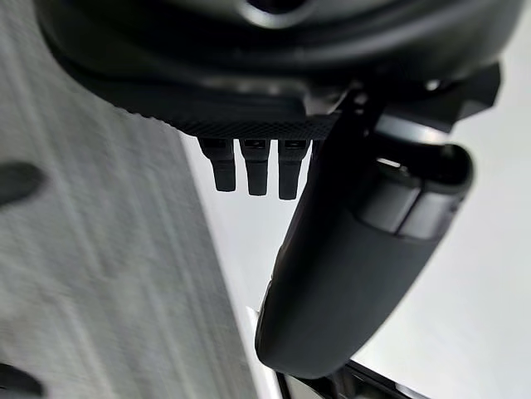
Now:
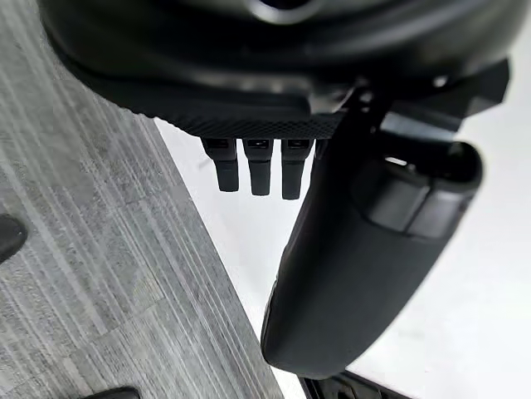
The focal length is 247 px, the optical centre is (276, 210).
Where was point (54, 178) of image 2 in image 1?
[78, 135]
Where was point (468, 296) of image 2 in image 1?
hidden
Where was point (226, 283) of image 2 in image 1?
[216, 256]
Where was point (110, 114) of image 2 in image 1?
hidden
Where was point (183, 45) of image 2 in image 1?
on the gripper
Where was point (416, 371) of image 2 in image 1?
hidden
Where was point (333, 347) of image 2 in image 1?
on the gripper
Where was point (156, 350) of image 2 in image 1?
[145, 303]
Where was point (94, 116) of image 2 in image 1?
hidden
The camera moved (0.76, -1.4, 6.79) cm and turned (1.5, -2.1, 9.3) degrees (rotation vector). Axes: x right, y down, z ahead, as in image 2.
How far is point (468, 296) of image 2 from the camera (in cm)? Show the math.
In image 1: hidden, so can't triangulate
Depth by eye ≈ 22.9 cm
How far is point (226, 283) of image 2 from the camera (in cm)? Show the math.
In image 1: (216, 256)
Lens distortion: small
Corrected for the turn = (216, 256) rotated by (-1.5, 2.1, -9.3) degrees = (234, 271)
Disparity in y = 271 − 283 = -12 px
Pixels from centre = 271 − 210 = 61 px
Depth = (focal length × move down − pixels from centre × move ahead) ÷ disparity = (247 × (-1.4) − 61 × 6.79) ÷ (-12) = (-345.8 − 414.19) ÷ (-12) = -759.99 ÷ (-12) = 63.3 cm
